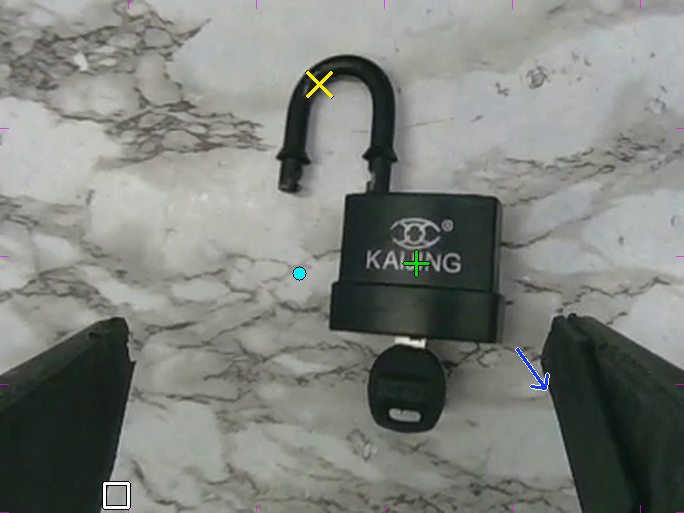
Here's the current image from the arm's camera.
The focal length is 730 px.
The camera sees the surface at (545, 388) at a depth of 9.8 inches.
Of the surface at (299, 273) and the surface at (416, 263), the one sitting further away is the surface at (299, 273).
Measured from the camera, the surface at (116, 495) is 11.4 inches away.
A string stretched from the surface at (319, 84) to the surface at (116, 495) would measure 7.0 inches.
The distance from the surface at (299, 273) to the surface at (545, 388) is 3.8 inches.
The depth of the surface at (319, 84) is 10.7 inches.
